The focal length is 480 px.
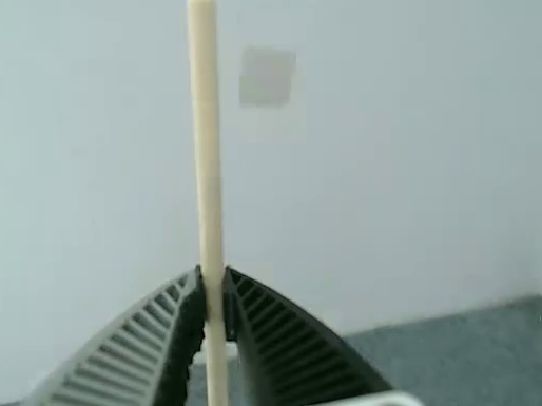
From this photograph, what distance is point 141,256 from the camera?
1.752ft

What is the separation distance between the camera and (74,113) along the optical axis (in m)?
0.448

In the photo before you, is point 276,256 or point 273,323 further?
point 276,256

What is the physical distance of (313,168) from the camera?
0.566m

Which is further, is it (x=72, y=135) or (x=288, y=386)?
(x=72, y=135)

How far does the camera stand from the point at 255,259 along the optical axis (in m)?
0.595

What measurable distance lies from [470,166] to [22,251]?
1.832 feet

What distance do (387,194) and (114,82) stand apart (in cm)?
36.4

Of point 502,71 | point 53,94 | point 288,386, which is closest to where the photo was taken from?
point 288,386

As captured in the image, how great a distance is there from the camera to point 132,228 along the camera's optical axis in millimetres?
516

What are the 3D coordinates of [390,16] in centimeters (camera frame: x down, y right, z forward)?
(-20.7, 13.2, 53.2)

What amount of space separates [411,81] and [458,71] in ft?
0.209

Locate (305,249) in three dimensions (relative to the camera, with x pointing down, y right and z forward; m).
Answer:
(0.060, 0.044, 0.617)

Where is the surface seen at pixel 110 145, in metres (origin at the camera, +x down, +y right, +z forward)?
(-0.058, -0.161, 0.471)

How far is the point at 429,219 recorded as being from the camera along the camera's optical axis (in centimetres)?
66.6

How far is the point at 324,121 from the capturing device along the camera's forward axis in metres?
0.543

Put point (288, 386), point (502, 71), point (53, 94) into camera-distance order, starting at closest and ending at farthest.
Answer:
point (288, 386)
point (53, 94)
point (502, 71)

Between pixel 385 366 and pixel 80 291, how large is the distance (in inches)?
15.33

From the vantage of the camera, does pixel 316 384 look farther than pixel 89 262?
No

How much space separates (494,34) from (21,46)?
51.7 centimetres

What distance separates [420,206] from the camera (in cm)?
65.0

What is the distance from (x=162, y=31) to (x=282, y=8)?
4.89 inches

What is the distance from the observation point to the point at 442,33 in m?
0.553
